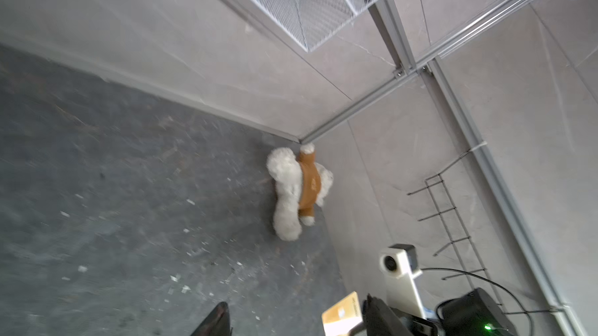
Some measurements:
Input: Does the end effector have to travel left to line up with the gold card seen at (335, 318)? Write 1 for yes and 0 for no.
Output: 0
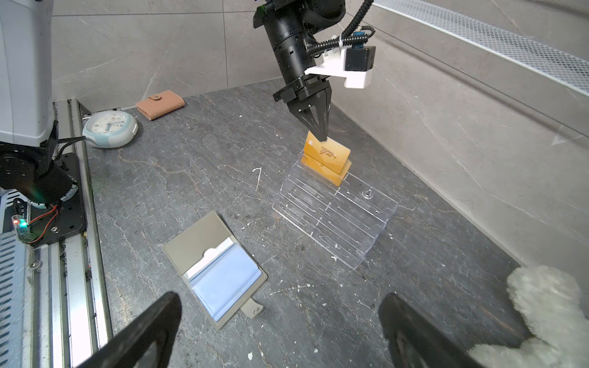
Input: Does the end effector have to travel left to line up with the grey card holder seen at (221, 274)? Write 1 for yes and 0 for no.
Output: 1
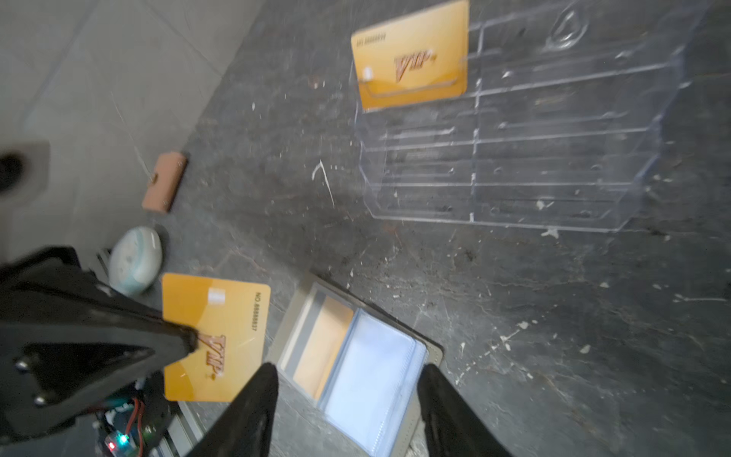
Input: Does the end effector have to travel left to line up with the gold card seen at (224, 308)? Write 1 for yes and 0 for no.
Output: 1
